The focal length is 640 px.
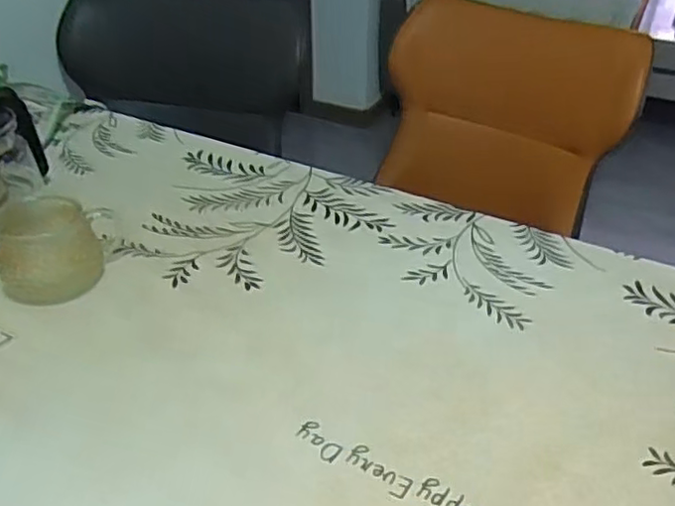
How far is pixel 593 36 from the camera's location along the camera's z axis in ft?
3.883

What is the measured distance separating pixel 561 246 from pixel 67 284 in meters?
0.523

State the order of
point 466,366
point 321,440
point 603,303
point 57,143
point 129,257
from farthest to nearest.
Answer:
point 57,143 → point 129,257 → point 603,303 → point 466,366 → point 321,440

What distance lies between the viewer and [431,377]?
1.828 feet

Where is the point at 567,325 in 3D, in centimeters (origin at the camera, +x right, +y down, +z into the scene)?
(22.4, 7.1, 60.6)

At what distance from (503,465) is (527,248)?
0.996 ft

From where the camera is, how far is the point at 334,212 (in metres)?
0.783

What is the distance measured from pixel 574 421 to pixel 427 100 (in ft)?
3.408

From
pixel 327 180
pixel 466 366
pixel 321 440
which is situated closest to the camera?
pixel 321 440

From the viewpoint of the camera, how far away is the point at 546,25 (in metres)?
1.177

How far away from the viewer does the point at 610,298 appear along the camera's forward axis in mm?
642

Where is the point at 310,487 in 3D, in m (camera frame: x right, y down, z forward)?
(-0.020, 0.173, 0.472)

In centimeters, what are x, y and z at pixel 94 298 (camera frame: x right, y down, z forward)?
(-23.9, 4.5, 64.7)

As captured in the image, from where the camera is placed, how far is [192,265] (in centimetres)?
70.2

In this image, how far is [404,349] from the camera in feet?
1.929

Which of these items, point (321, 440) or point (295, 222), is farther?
point (295, 222)

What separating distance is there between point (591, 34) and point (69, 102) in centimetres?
93.8

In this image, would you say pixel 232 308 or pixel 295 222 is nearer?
pixel 232 308

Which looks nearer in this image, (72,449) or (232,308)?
(72,449)

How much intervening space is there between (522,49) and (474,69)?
0.108m

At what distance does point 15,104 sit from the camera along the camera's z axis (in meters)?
0.766

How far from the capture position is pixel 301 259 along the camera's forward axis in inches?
27.71

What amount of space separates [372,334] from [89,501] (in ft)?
0.886
